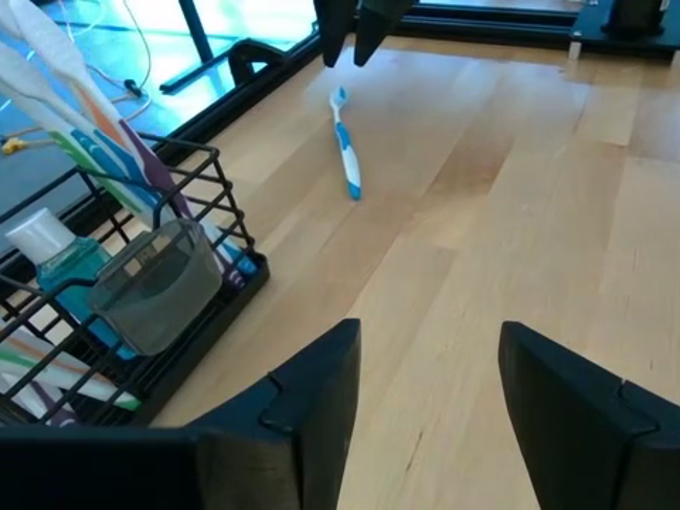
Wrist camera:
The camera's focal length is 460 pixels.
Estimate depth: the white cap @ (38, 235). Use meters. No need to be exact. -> 0.25 meters
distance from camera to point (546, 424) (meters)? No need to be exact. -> 0.08 meters
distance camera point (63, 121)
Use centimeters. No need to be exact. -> 23 centimeters
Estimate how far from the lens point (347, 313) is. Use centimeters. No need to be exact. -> 30 centimeters
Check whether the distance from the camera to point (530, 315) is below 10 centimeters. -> no
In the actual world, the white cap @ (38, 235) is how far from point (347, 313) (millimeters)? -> 171 millimeters
